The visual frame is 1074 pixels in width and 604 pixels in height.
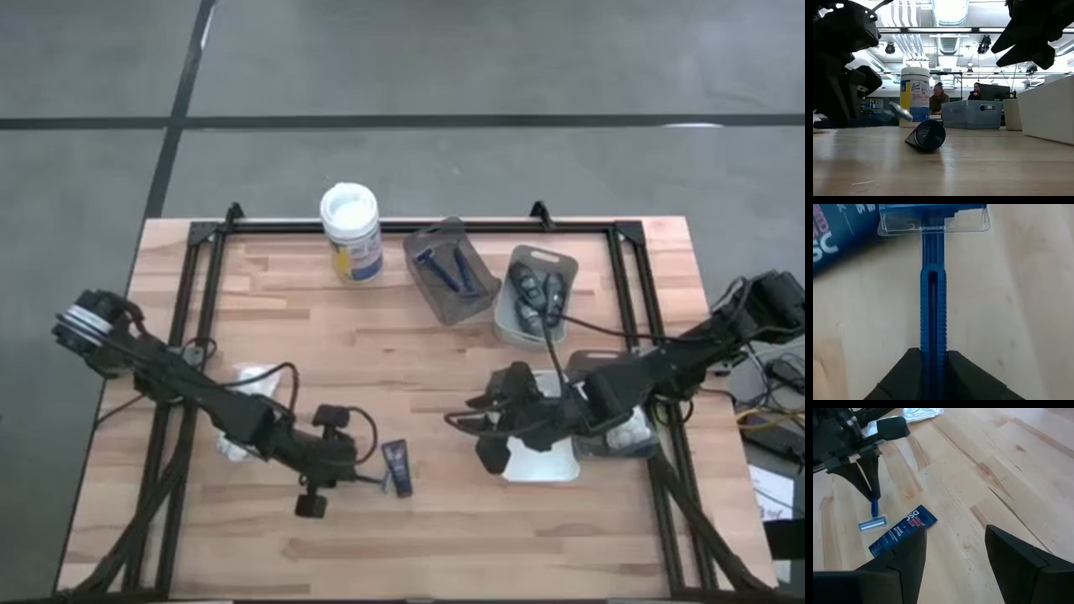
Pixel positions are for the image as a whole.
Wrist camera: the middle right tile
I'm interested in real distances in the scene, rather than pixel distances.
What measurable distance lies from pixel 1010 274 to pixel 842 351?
3.68 inches

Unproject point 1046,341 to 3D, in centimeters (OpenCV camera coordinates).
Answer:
(5.0, 2.0, 14.9)

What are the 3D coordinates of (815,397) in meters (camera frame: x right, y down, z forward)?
(-0.055, 0.041, 0.117)

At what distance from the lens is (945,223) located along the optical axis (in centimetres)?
11.9

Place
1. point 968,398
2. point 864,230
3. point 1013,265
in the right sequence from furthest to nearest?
point 1013,265
point 864,230
point 968,398

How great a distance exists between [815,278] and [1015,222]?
11.2cm

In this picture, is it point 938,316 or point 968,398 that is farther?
point 938,316

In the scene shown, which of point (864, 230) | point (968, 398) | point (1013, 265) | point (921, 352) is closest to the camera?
point (968, 398)

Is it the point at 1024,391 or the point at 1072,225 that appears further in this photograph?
the point at 1072,225

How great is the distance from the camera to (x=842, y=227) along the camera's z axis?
0.13 meters

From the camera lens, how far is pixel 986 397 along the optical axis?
0.07 metres

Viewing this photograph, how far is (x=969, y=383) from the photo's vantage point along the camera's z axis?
0.08m

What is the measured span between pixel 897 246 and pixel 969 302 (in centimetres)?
4.7

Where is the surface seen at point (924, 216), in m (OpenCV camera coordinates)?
(-0.008, -0.033, 0.110)

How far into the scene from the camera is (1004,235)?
16.4 centimetres

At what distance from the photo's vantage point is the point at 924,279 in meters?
0.11

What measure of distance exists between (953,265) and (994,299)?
1.06 inches

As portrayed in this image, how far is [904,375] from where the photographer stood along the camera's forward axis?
0.266 ft

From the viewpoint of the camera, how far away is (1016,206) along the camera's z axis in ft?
0.57

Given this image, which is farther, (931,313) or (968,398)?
(931,313)

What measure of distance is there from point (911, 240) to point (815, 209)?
4.9cm

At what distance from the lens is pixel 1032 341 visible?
14.8 centimetres

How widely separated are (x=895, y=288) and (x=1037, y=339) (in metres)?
0.07
